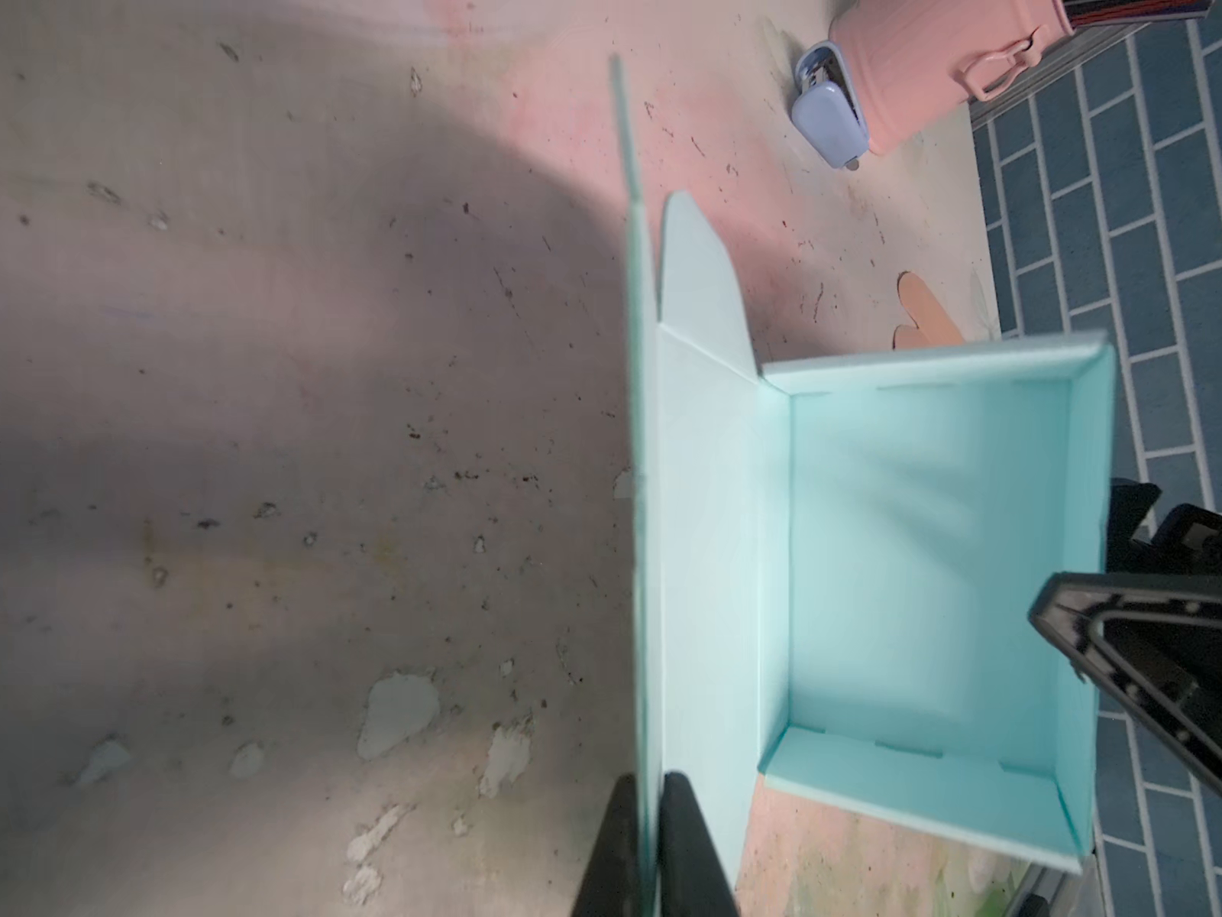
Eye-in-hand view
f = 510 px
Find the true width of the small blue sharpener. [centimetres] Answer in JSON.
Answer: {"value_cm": 3.8}
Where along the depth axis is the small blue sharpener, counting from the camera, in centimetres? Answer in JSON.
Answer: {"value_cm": 30.8}
